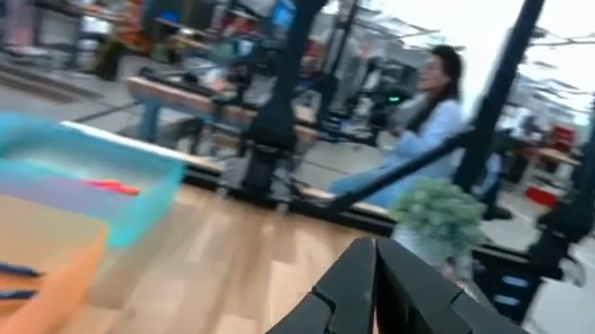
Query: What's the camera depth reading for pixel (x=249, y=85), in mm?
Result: 1970
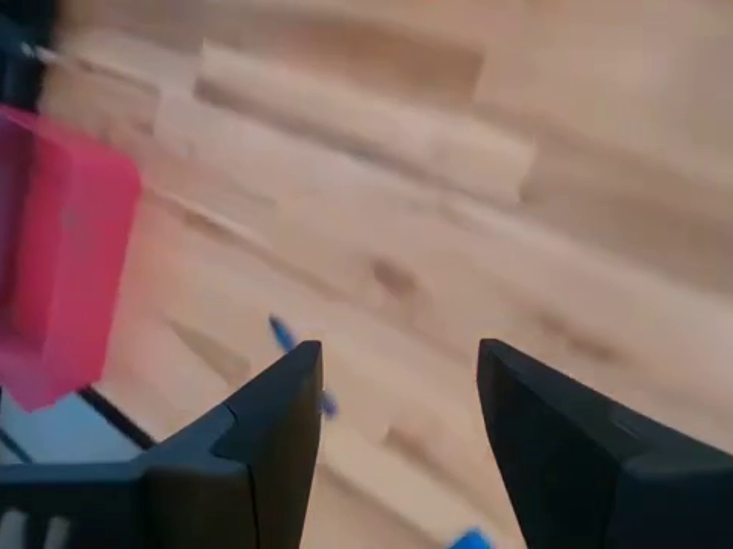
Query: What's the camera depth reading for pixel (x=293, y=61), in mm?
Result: 359
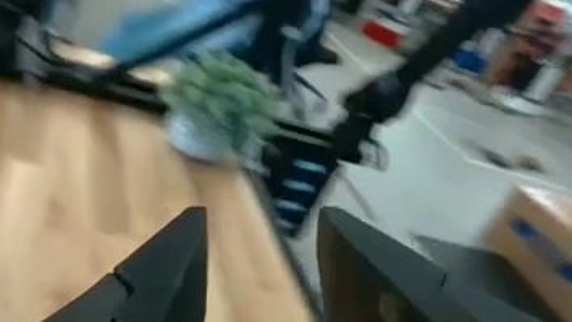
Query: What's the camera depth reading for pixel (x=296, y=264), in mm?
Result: 629
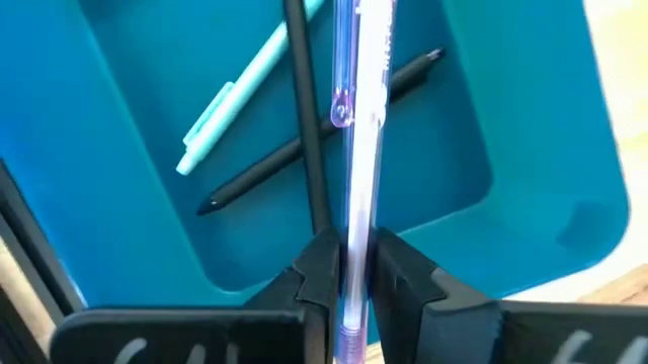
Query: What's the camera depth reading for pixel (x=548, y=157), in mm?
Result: 132
